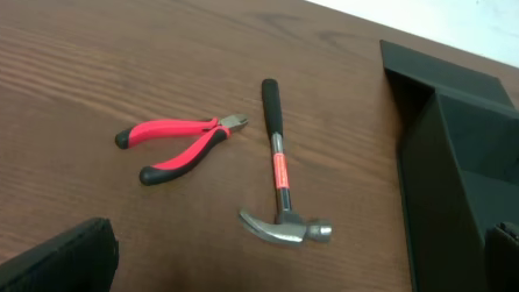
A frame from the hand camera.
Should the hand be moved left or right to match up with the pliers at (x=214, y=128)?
left

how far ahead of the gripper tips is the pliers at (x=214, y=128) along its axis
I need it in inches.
approximately 8.1 in

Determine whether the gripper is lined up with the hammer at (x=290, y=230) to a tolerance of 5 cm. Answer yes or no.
no

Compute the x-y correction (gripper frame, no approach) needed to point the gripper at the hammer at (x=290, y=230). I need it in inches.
left 0.3 in / down 4.8 in

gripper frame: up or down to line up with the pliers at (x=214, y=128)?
down

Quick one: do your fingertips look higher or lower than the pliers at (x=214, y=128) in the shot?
lower

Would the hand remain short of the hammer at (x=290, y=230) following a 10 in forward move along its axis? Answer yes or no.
no

